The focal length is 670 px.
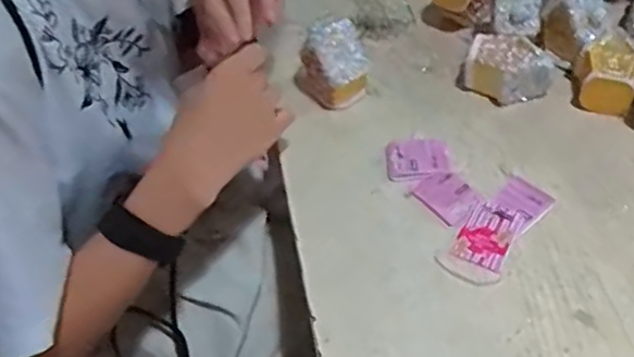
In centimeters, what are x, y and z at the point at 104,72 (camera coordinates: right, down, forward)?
(-17.6, -9.0, 61.5)

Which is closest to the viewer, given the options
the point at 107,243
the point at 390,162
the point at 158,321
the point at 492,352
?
the point at 492,352

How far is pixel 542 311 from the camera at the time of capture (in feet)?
1.641

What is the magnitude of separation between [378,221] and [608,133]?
9.73 inches

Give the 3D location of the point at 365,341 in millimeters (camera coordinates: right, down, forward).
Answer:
(38, 125, 512)

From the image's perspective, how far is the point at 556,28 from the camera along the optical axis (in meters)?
0.662

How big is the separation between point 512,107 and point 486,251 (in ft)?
0.596

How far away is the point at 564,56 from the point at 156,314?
49.3 cm

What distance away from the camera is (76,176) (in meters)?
0.573

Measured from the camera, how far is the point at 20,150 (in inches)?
20.95

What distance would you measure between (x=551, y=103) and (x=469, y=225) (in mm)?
183

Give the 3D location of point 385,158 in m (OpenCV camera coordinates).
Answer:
(0.065, -0.019, 0.622)

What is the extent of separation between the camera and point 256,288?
2.432 feet

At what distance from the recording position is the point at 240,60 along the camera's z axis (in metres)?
0.587

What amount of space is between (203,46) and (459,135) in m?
0.265

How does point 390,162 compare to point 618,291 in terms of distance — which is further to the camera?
point 390,162

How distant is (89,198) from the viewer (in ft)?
1.913

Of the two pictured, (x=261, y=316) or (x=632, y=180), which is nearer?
(x=632, y=180)

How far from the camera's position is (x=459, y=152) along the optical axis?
0.621 metres

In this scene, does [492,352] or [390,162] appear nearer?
[492,352]

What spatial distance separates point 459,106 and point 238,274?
0.965ft

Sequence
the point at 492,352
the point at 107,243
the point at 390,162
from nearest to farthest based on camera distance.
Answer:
the point at 492,352 → the point at 107,243 → the point at 390,162

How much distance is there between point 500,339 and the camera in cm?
49.3
